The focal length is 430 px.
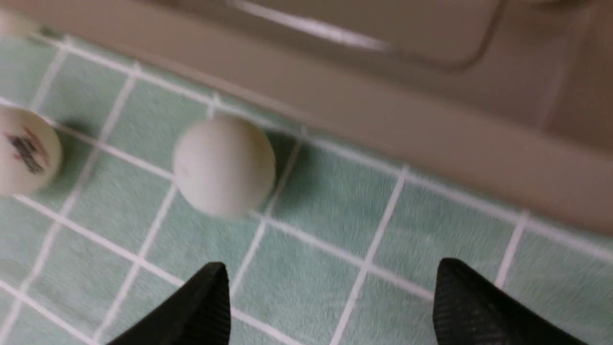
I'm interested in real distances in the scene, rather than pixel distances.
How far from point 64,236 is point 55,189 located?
2.5 cm

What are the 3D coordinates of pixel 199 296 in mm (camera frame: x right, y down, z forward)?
(-26, 26, 96)

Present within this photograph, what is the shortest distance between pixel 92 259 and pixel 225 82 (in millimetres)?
141

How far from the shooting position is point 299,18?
0.204 m

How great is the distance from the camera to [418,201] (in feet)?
0.579

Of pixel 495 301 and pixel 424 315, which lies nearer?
pixel 495 301

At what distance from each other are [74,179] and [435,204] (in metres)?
0.171

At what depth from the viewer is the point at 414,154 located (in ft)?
0.296

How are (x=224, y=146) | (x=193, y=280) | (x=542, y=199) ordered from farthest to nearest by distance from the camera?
(x=224, y=146) → (x=193, y=280) → (x=542, y=199)

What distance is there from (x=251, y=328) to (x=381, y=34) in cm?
13.8

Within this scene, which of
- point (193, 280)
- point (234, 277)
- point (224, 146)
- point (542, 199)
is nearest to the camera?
point (542, 199)

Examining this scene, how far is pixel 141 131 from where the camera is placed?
212 millimetres

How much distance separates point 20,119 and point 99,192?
4.5 centimetres

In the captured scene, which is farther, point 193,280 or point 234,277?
point 234,277

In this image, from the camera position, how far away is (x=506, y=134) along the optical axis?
0.291ft

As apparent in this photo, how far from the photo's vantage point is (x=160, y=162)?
0.206m

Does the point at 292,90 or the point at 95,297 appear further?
the point at 95,297

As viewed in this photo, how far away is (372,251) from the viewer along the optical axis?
0.176m

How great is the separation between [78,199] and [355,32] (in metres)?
0.153

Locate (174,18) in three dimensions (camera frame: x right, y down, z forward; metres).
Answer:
(-0.037, -0.042, 0.113)

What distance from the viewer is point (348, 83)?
0.324 ft

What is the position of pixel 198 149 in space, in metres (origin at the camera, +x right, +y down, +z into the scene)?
(-0.044, -0.012, 0.165)

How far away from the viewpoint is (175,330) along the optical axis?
83 mm
